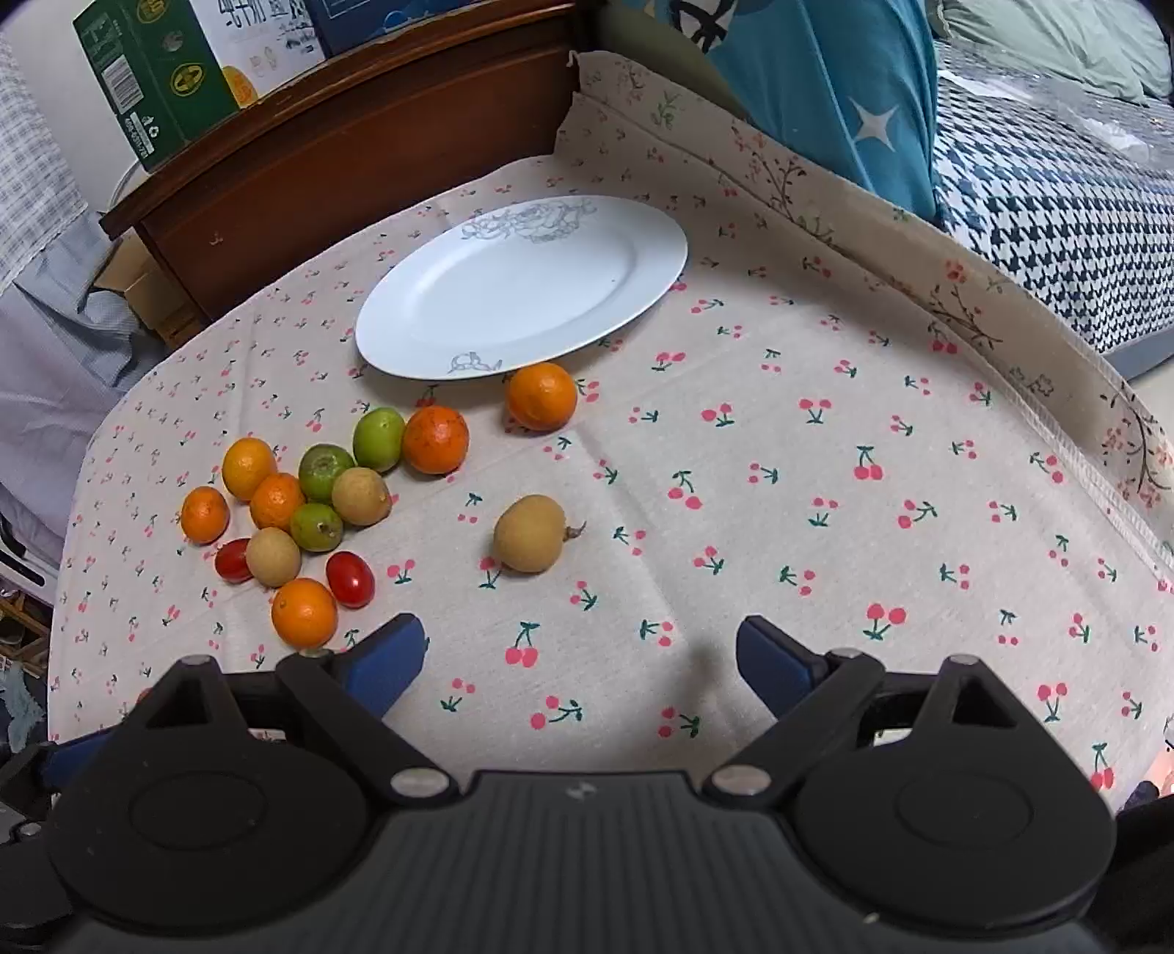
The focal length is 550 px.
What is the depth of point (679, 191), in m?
0.327
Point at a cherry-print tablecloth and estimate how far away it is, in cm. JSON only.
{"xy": [843, 500], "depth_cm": 19.5}
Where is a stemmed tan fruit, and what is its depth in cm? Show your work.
Location: (529, 543)
Edges: (503, 566), (559, 504)
Apparent size = √((559 − 503)² + (566 − 504)²) = 84 px
Physical size ≈ 3.1 cm
Distance = focal length × physical size ÷ apparent size = 550 × 3.1 ÷ 84 = 20.3 cm
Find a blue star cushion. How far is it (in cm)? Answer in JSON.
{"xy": [829, 96], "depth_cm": 17.3}
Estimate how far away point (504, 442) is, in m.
0.254
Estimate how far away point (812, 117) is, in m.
0.189
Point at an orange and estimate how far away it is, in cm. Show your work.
Location: (541, 396)
Edges: (504, 398), (577, 398)
Apparent size = 577 − 504 = 73 px
Physical size ≈ 3.3 cm
Distance = focal length × physical size ÷ apparent size = 550 × 3.3 ÷ 73 = 24.9 cm
